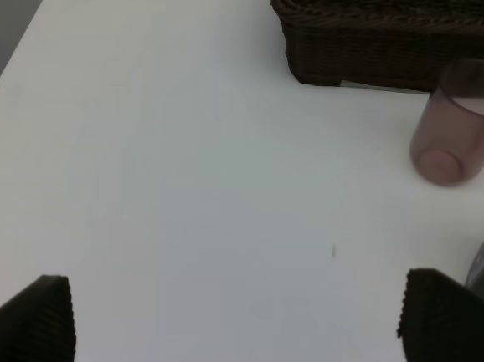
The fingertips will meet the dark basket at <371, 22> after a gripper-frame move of thirteen centimetres to the right, one centimetre up and thirty-six centimetres forward.
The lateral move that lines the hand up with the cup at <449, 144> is eighteen centimetres to the right.
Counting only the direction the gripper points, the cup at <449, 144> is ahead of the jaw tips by twenty-nine centimetres.
